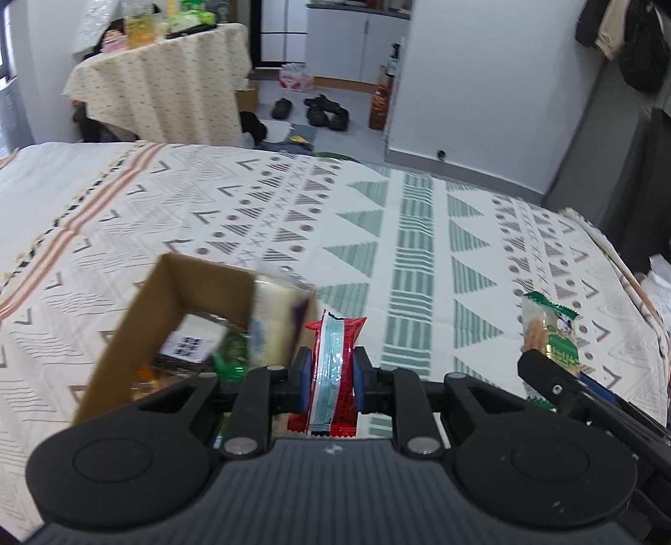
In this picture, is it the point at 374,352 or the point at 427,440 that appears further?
the point at 374,352

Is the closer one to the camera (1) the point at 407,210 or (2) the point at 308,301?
(2) the point at 308,301

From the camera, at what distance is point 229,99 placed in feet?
2.49

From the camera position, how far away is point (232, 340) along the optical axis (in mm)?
277

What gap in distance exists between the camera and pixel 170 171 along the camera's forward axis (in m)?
0.54

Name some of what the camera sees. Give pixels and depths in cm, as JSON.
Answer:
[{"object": "open cardboard box", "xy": [168, 302], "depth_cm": 27.9}, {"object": "tall pale packet", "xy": [273, 323], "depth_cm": 22.2}, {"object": "cloth-covered table", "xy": [164, 80], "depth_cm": 58.9}]

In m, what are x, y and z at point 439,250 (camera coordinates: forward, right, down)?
(0.430, 0.154, -0.042)

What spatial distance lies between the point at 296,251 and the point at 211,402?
335 mm

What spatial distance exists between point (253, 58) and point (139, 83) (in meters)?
2.71

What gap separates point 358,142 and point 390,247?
4.430 ft

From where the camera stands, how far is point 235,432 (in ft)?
0.21

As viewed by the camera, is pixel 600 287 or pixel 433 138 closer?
pixel 600 287

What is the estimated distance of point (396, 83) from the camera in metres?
1.31

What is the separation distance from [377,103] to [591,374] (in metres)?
1.71

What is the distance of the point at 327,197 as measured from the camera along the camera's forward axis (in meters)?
0.50

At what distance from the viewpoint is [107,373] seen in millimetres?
191

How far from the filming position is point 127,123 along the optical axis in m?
0.66

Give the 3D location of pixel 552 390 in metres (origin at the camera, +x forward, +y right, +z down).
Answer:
(0.120, 0.110, 0.056)
